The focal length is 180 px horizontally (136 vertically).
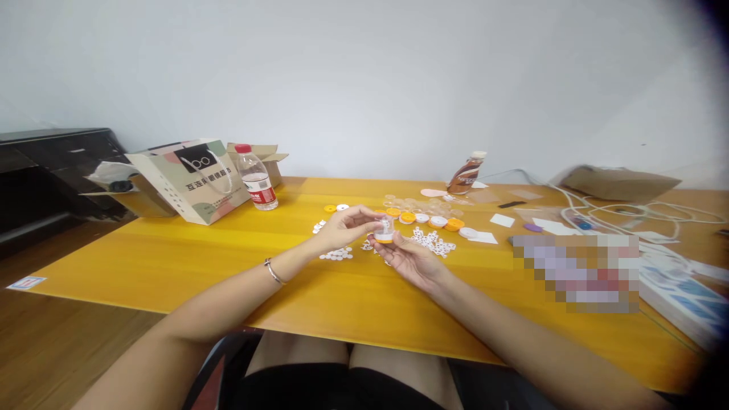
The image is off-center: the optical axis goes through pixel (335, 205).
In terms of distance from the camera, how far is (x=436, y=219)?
427 millimetres

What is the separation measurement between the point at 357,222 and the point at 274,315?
0.219m

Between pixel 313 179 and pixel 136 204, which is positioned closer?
pixel 136 204

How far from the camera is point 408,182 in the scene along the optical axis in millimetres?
647

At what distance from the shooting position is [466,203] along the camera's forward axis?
0.516m

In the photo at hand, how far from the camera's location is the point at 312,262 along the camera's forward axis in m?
0.344

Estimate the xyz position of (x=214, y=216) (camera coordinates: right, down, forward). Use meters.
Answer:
(-0.314, 0.039, 0.466)

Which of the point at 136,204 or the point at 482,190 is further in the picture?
the point at 482,190

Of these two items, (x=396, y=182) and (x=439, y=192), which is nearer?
(x=439, y=192)

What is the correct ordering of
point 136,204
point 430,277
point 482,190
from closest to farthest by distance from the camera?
point 430,277
point 136,204
point 482,190

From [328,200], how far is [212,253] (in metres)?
0.330

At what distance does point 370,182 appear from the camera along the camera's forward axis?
2.182 feet

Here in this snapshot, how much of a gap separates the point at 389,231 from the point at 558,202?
0.626 metres

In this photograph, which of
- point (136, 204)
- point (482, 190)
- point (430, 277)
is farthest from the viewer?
point (482, 190)

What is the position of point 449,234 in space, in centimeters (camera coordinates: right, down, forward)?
(25.5, 8.6, 40.1)

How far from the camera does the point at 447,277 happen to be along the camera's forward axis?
0.231 meters

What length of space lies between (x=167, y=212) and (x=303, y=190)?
1.279ft

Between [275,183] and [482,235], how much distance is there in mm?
636

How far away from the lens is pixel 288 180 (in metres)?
0.712

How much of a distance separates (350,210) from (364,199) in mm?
299

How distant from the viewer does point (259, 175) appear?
1.485 feet

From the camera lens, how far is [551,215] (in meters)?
0.464

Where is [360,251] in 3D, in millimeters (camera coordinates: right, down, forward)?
(52, 124, 365)
